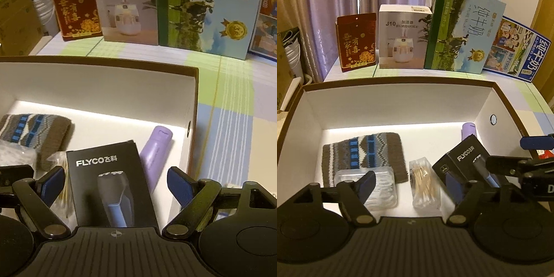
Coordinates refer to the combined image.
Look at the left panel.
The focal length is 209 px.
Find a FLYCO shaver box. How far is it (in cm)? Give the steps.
Pixel: (110, 183)
Edge pixels: (72, 195), (146, 183)
Size in pixels = √((146 - 72)² + (195 - 183)²) = 75 px
Real size ≈ 7.7 cm
Distance from the camera = focal length × real size / size in pixels = 209 × 7.7 / 75 = 21.5 cm
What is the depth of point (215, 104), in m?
0.323
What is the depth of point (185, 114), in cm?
27.5
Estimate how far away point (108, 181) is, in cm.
20.6
